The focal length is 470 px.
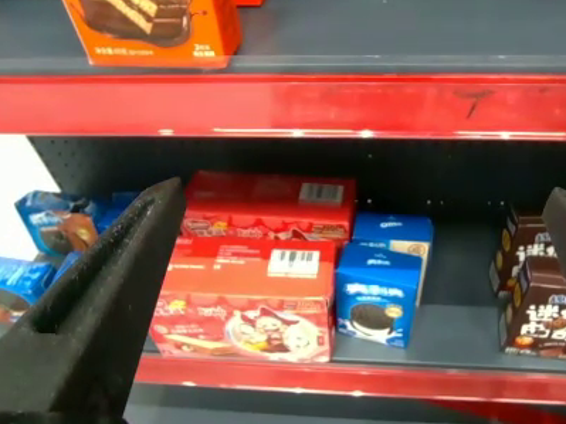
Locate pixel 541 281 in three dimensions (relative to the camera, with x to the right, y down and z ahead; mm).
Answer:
(293, 79, 497)

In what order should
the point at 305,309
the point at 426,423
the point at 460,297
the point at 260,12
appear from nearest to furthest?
1. the point at 260,12
2. the point at 305,309
3. the point at 460,297
4. the point at 426,423

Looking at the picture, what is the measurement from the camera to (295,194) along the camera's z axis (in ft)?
2.10

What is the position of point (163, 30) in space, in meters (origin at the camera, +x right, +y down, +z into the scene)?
(-0.075, -0.117, 0.308)

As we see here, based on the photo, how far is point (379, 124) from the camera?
0.32 meters

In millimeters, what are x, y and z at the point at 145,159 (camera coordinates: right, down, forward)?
(-231, -89, 817)

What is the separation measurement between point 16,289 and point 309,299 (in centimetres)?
41.7

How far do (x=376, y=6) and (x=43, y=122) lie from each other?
0.27 m

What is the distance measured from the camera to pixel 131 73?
331 millimetres

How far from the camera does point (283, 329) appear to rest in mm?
572

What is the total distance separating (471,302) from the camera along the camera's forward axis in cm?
65.9

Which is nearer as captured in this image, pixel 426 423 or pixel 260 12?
pixel 260 12

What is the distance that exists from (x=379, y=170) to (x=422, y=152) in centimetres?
7.5

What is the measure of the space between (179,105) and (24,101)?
0.381ft

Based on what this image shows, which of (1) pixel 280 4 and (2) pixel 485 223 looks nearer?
(1) pixel 280 4

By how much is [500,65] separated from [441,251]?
0.47 m

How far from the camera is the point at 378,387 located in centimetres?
62.9

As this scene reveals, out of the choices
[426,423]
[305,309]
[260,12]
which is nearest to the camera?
[260,12]

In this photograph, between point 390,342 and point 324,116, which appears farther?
point 390,342

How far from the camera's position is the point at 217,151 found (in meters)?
0.78

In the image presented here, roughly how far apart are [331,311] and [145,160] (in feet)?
1.43

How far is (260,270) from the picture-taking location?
55.2 centimetres

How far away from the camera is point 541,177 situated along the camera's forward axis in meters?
0.70
